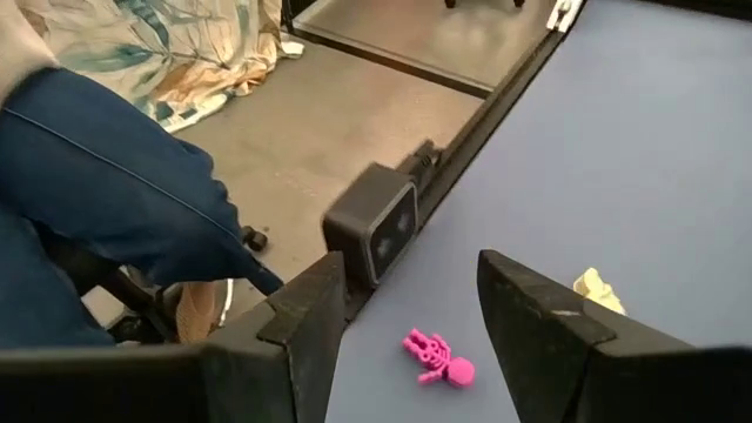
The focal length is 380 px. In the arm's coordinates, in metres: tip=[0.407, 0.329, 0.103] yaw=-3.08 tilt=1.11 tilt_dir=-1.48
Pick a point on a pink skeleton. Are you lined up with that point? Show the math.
Pink skeleton: pixel (429, 350)
Where the gripper would land if it went straight down: (409, 387)
Gap right in the image ≈ 0.010 m
Gap up in the image ≈ 0.012 m
Image right, in the arm's axes = (cos(yaw), sin(yaw)) = (cos(-3.08), sin(-3.08)) = (-0.998, -0.062)
Image up, in the arm's axes = (-sin(yaw), cos(yaw)) = (0.062, -0.998)
Move = gap right * image right + gap up * image up = 0.010 * (-0.998, -0.062) + 0.012 * (0.062, -0.998) = (-0.009, -0.013) m
New position = tip + move = (0.407, 0.329) + (-0.009, -0.013) = (0.398, 0.316) m
Distance to move = sqrt((-0.009)^2 + (-0.013)^2) = 0.016 m
Lined up (within 0.02 m)? 0.016 < 0.02, so yes
